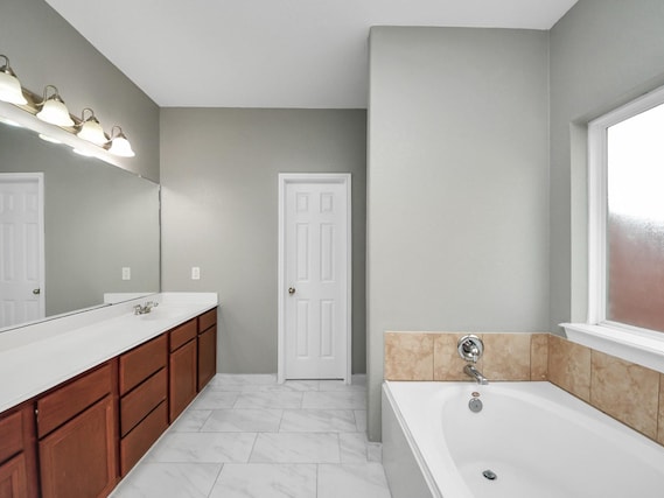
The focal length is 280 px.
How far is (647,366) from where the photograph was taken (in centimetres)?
123

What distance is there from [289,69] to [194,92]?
94 centimetres

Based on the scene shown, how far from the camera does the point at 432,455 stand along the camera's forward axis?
110 cm

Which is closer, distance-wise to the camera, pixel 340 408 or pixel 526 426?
pixel 526 426

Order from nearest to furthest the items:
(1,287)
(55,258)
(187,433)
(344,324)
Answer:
(1,287) → (55,258) → (187,433) → (344,324)

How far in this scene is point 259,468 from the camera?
167cm

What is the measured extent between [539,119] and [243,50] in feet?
6.63

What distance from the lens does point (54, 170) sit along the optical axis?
161 centimetres

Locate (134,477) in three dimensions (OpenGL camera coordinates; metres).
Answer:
(-1.13, -1.32, -1.60)

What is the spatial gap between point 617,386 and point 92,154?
335 cm

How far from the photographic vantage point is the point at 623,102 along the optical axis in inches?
55.4

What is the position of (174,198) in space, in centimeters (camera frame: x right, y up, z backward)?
(-152, 48, -269)

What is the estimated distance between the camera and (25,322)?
4.69 ft

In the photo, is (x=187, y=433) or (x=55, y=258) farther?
(x=187, y=433)

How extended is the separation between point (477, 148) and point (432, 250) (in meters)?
0.70

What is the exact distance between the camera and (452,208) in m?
1.81

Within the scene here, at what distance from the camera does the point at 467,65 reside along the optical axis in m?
1.80

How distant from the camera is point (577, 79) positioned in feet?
5.24

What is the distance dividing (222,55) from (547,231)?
2512mm

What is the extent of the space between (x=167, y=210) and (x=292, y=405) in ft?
6.98

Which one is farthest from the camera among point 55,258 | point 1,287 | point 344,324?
point 344,324

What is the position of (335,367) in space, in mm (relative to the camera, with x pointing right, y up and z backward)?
(34, -1198, -2829)

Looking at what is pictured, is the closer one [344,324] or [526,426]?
[526,426]
